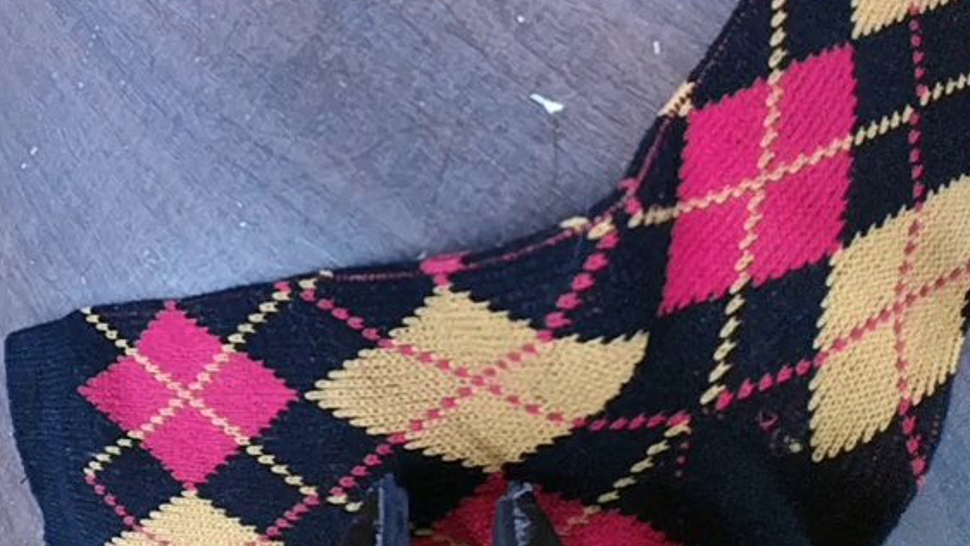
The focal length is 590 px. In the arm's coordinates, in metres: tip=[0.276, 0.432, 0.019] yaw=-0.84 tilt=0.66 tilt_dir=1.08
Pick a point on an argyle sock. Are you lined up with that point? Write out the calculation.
Argyle sock: pixel (708, 364)
Where the gripper would land if lowered vertically: (448, 505)
Error right in the image ≈ 0.044 m
Error up in the image ≈ 0.024 m
Image right, in the arm's axes = (cos(yaw), sin(yaw)) = (cos(-0.84), sin(-0.84)) = (0.667, -0.745)
Image up, in the arm's axes = (-sin(yaw), cos(yaw)) = (0.745, 0.667)
Move = error right × image right + error up × image up = 0.044 × (0.667, -0.745) + 0.024 × (0.745, 0.667) = (0.047, -0.017) m
Target = tip + move = (0.276, 0.432) + (0.047, -0.017) = (0.323, 0.415) m
Length of the move = √(0.047² + (-0.017)²) = 0.050 m
Lined up (within 0.02 m)? 0.050 ≥ 0.02, so no
